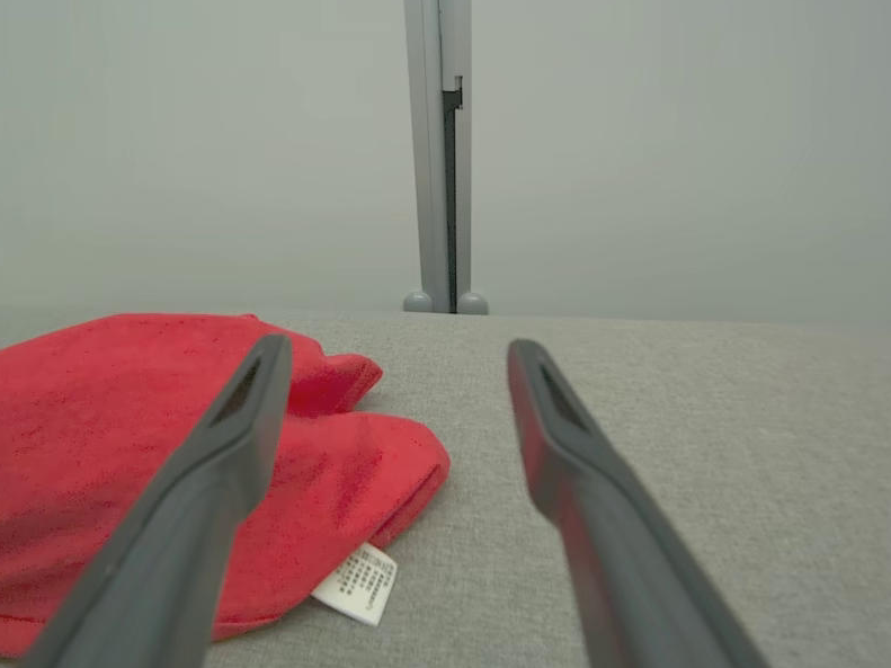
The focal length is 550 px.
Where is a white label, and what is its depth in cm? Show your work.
Position in the image: (356, 586)
Endpoints: (343, 612), (375, 547)
Apparent span = √((375 − 343)² + (612 − 547)²) = 72 px
Actual span ≈ 2.6 cm
Distance from the camera = focal length × actual span / apparent span = 550 × 2.6 / 72 = 19.9 cm
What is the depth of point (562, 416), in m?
0.088
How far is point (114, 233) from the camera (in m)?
0.764
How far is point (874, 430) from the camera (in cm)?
26.9
